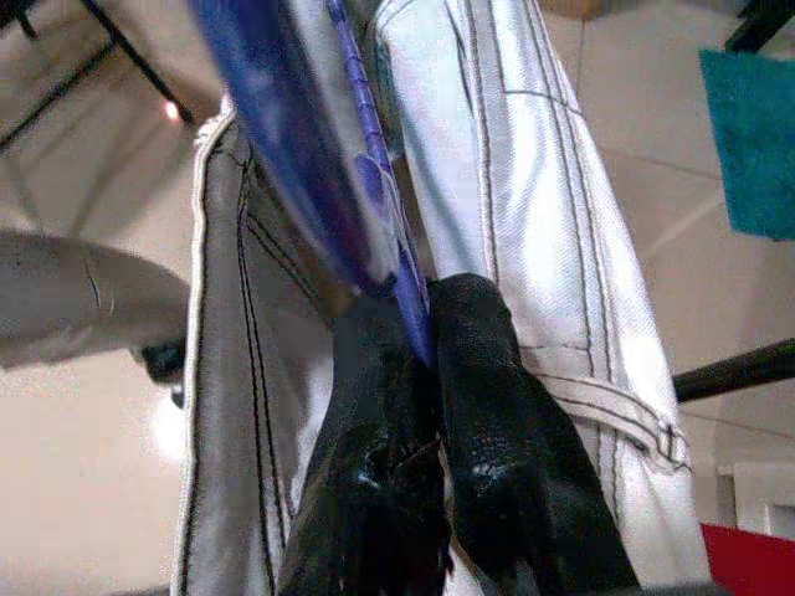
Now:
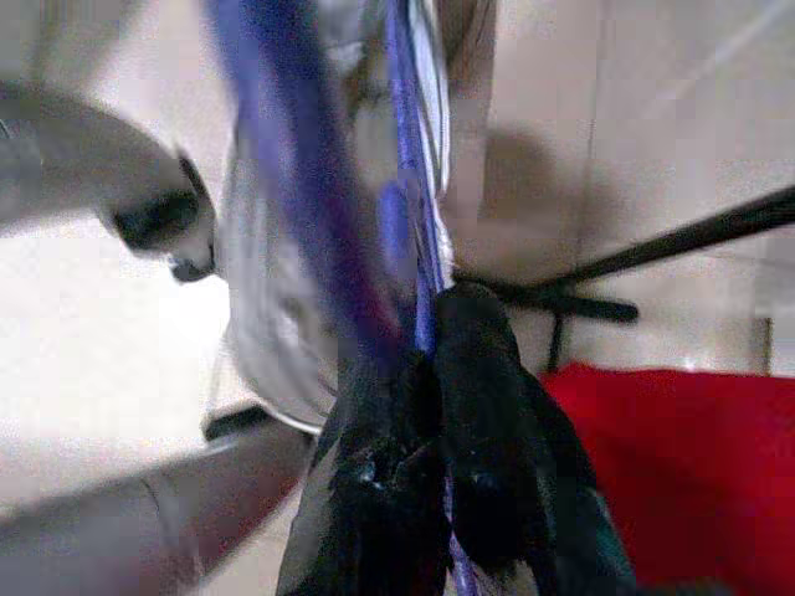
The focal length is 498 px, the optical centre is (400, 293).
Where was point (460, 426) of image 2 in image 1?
on the gripper
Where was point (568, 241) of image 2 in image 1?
hidden
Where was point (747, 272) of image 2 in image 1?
[705, 429]
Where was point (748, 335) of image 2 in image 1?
[714, 492]
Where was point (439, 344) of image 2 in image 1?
on the gripper
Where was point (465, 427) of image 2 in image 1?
on the gripper
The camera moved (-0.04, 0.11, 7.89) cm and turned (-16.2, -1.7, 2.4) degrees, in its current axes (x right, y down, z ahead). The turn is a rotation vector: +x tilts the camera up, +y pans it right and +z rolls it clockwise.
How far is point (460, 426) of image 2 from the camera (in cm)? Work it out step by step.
Match in image 1: it moves with the camera, so can't triangulate
Depth by eye: about 6.1 cm
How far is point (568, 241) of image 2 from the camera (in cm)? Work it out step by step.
Match in image 1: hidden, so can't triangulate
Depth by eye: about 84.2 cm
